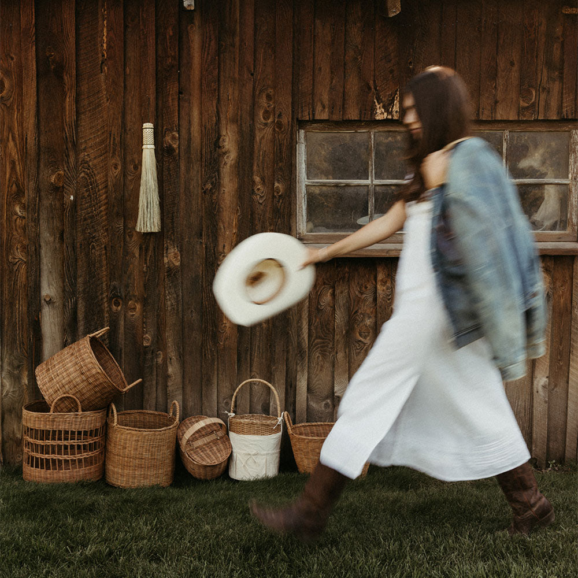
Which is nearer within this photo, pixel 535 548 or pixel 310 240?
pixel 535 548

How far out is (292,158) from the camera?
376 centimetres

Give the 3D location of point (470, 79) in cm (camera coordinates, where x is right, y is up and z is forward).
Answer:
(116, 134, 373)

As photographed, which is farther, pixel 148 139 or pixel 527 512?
pixel 148 139

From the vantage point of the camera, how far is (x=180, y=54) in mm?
3703

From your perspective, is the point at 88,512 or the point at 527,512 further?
the point at 88,512

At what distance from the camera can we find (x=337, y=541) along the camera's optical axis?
93.1 inches

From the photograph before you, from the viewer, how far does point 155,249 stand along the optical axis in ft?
12.4

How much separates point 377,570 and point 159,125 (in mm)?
2849

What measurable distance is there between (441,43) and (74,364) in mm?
3001

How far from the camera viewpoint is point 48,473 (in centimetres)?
339

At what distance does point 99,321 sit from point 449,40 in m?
2.87

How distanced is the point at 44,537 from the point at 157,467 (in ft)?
3.30

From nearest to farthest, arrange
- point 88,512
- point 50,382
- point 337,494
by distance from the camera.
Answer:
point 337,494 → point 88,512 → point 50,382

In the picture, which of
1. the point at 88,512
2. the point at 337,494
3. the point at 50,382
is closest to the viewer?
the point at 337,494

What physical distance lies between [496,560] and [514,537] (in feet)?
0.72

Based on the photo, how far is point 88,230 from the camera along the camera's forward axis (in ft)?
12.3

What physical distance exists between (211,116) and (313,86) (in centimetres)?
68

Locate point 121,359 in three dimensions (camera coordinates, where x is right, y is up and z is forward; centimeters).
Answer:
(-110, -46, 383)

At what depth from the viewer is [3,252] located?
3.72 m

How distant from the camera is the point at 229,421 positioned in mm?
3736

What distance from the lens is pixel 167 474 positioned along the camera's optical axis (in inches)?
137

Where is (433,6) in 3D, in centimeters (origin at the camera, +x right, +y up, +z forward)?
(91, 179, 371)
